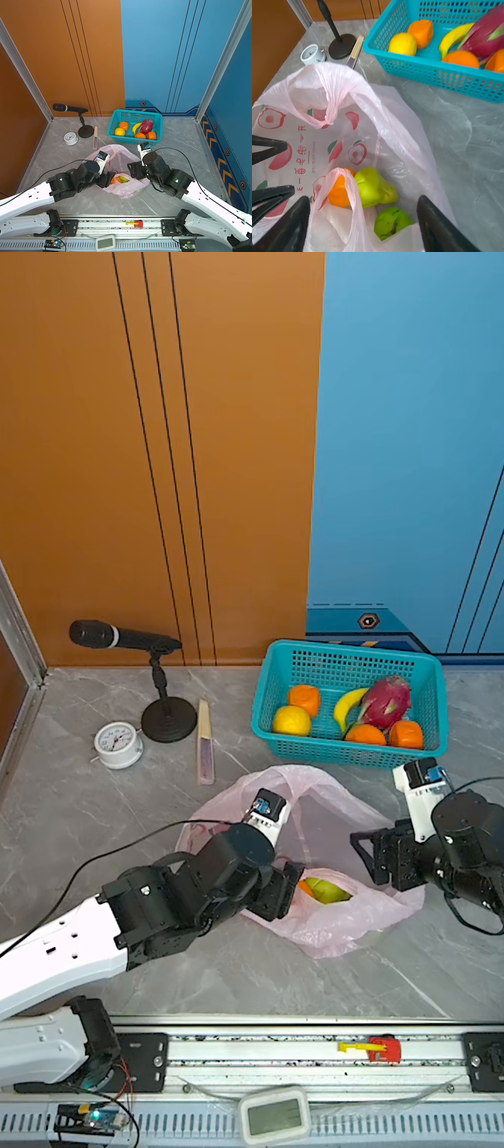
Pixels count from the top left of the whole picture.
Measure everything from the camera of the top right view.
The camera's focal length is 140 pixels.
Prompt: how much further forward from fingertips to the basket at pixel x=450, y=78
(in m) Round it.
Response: 0.23 meters

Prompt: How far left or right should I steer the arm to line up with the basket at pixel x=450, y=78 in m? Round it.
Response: 0.18 meters to the right

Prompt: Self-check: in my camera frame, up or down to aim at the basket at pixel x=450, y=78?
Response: up

